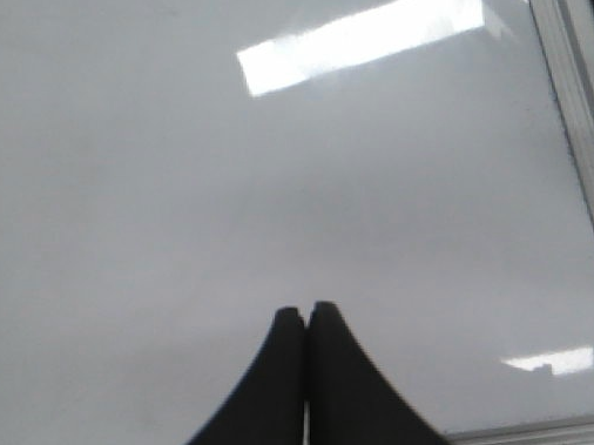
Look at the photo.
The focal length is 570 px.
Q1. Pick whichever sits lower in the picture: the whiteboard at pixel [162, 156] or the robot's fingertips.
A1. the robot's fingertips

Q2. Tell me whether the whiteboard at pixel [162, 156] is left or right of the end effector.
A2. left

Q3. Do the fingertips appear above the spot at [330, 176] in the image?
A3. no

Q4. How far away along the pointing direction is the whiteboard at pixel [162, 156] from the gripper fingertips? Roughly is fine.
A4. ~14 cm

